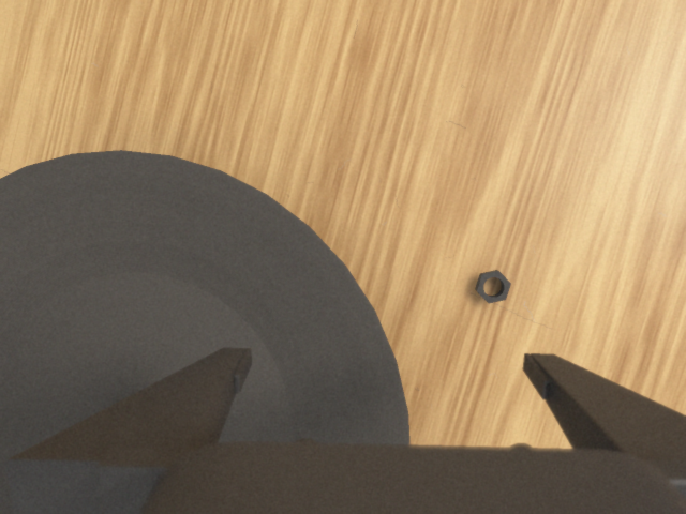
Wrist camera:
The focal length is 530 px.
Depth of the plate seen at (176, 293) from the viewer? No need to be exact. Spell it out. Twenty-five centimetres.
For this image, determine the depth of the nut seen at (503, 290). No need to be exact. Spell it out. Twenty-three centimetres.
From the camera, how far is the surface at (442, 162)? No need to be exact. Spell it out. Twenty-three centimetres.
40 centimetres: is the surface at (476, 228) farther than that from the camera? Answer yes or no. No.
What's the distance to the surface at (503, 244) from the camera position? No need to be exact. Spell it out. Twenty-three centimetres.
Please estimate how far the surface at (306, 206) lies from the plate seen at (176, 293). No need to be exact. Spell it out. Seven centimetres.
what depth is the surface at (120, 354) at
No need to be exact. Spell it out. Twenty-five centimetres.
What's the distance from my viewpoint to the surface at (465, 35)? No need to be exact. Spell it out. Twenty-three centimetres.
